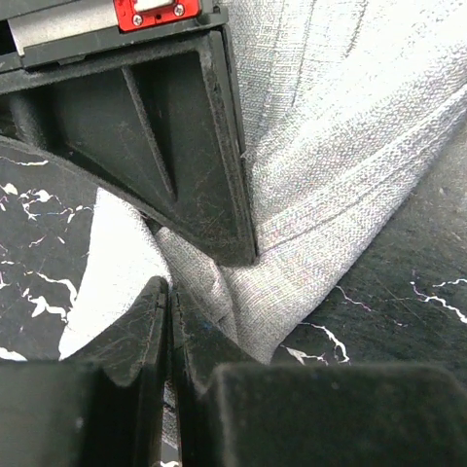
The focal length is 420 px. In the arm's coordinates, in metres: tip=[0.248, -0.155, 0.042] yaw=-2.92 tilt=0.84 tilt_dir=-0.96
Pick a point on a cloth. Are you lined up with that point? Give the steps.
Cloth: at (364, 72)
Going straight down, the gripper lands at: (199, 271)
Gap right in the image ≈ 0.060 m
Gap up in the image ≈ 0.072 m
Image right, in the arm's axes = (cos(yaw), sin(yaw)) = (cos(-2.92), sin(-2.92)) = (-0.976, -0.220)
Image up, in the arm's axes = (-sin(yaw), cos(yaw)) = (0.220, -0.976)
Move = gap right × image right + gap up × image up = 0.060 × (-0.976, -0.220) + 0.072 × (0.220, -0.976) = (-0.043, -0.083) m
New position = tip + move = (0.248, -0.155) + (-0.043, -0.083) = (0.205, -0.238) m
Distance to move = √((-0.043)² + (-0.083)²) = 0.093 m
Lined up (within 0.02 m)? 0.093 ≥ 0.02, so no
